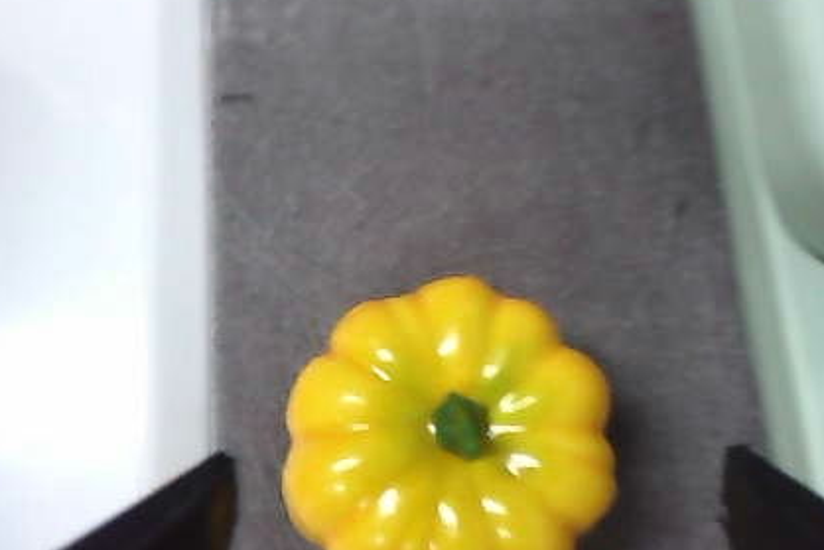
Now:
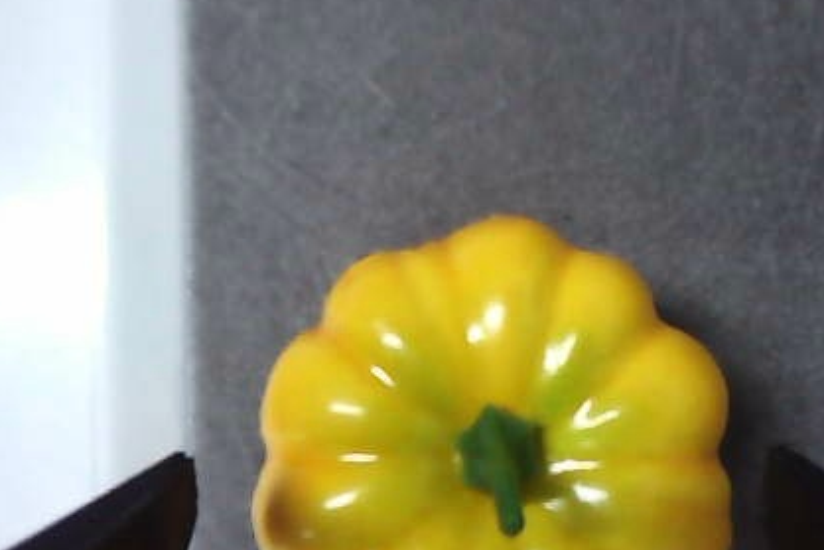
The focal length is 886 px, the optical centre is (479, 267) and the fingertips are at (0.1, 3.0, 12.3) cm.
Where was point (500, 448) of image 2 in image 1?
[462, 415]
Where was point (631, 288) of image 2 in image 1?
[543, 320]
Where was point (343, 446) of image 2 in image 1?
[355, 420]
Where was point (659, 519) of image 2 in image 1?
[567, 468]
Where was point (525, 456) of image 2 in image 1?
[478, 421]
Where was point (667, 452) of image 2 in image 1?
[570, 424]
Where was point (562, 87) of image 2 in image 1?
[489, 195]
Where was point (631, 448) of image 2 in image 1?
[547, 420]
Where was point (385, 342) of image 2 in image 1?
[379, 353]
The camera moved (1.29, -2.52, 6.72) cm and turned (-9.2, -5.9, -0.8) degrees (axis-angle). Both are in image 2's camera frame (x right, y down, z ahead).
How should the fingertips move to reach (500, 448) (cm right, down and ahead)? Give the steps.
Same point in image 1: (462, 415)
Lens distortion: small
With the camera's turn undone = (462, 415) rotated by (9.2, 5.9, 0.8) degrees = (552, 272)
Shift in y = 272 − 448 = -176 px
Pixels from centre = 272 − 267 = 5 px
Depth = (focal length × move down − pixels from centre × move ahead) ÷ shift = (886 × (-2.52) − 5 × 6.72) ÷ (-176) = (-2232.72 − 33.6) ÷ (-176) = -2266.32 ÷ (-176) = 12.9 cm
Right of the camera = (x − centre x) × depth ÷ focal length = (500 − 479) × 12.9 ÷ 886 = 0.3 cm
Down from the camera = (y − centre y) × depth ÷ focal length = (448 − 267) × 12.9 ÷ 886 = 2.6 cm
Offset = (right, down, depth) − fingertips = (0.3, 2.6, 12.9) − (0.1, 3.0, 12.3) = (0.2, -0.4, 0.6) cm
Would the fingertips close on that exact spot? maybe
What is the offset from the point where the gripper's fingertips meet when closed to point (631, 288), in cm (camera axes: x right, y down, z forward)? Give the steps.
Same point in image 1: (543, 320)
Lens distortion: small
With the camera's turn undone = (543, 320) rotated by (9.2, 5.9, 0.8) degrees = (637, 179)
Shift in y = 179 − 288 = -109 px
Pixels from centre = 179 − 267 = -88 px
Depth = (focal length × move down − pixels from centre × move ahead) ÷ shift = (886 × (-2.52) − (-88) × 6.72) ÷ (-109) = (-2232.72 − (-591.36)) ÷ (-109) = -1641.36 ÷ (-109) = 15.1 cm
Right of the camera = (x − centre x) × depth ÷ focal length = (631 − 479) × 15.1 ÷ 886 = 2.6 cm
Down from the camera = (y − centre y) × depth ÷ focal length = (288 − 267) × 15.1 ÷ 886 = 0.4 cm
Offset = (right, down, depth) − fingertips = (2.6, 0.4, 15.1) − (0.1, 3.0, 12.3) = (2.5, -2.6, 2.8) cm
Would the fingertips close on that exact spot? no
